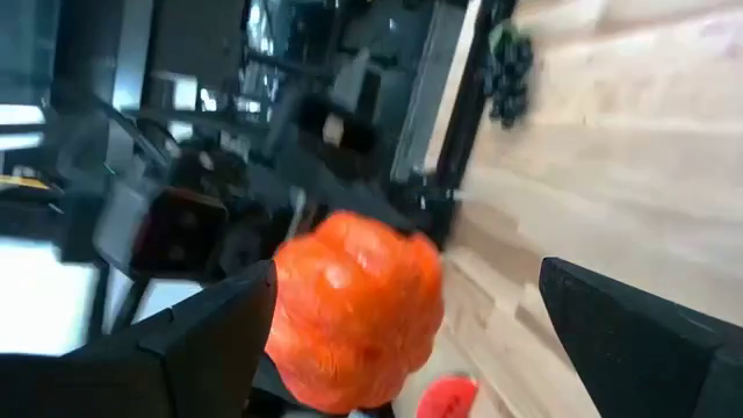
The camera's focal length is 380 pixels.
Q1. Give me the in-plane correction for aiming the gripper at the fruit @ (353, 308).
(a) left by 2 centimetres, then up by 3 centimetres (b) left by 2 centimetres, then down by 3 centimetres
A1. b

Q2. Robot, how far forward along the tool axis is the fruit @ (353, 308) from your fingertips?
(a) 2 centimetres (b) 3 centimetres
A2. a

